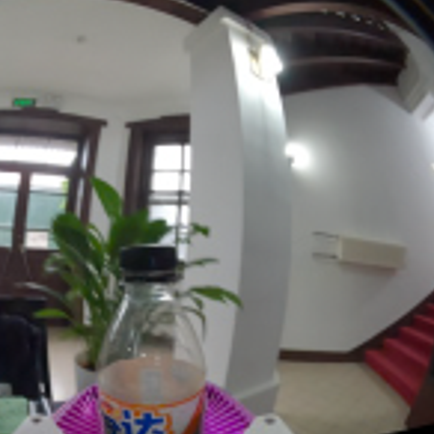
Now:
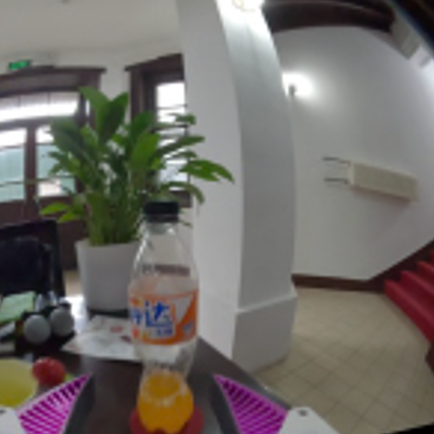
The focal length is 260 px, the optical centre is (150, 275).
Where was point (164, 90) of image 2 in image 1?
[162, 151]
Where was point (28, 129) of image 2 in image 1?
[23, 173]
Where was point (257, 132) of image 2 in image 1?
[259, 223]
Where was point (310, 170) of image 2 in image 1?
[299, 245]
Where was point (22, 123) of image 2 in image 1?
[18, 166]
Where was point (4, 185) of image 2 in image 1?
out of view
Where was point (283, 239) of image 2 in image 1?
[273, 330]
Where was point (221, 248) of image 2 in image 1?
[210, 339]
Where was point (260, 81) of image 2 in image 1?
[268, 165]
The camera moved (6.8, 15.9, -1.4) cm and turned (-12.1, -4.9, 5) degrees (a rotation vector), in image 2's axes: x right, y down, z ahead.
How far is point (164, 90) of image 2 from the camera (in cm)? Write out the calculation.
Same point in image 1: (162, 151)
Lens distortion: too large to triangulate
Depth ≈ 310.1 cm
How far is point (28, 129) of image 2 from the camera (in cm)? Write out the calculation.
Same point in image 1: (23, 173)
Lens distortion: too large to triangulate
Depth ≈ 305.8 cm
